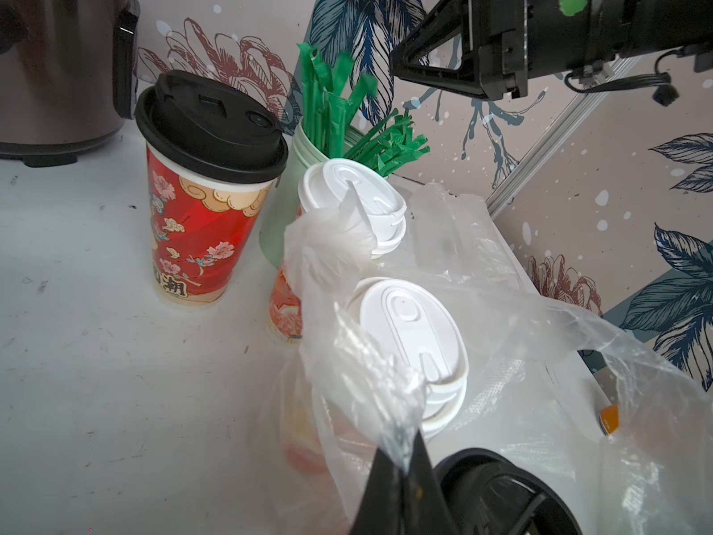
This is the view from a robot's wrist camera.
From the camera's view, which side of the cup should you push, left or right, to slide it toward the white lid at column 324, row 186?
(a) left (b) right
(a)

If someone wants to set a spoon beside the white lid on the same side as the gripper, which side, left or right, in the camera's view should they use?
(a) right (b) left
(a)

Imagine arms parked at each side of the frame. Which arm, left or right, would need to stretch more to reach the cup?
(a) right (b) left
(a)

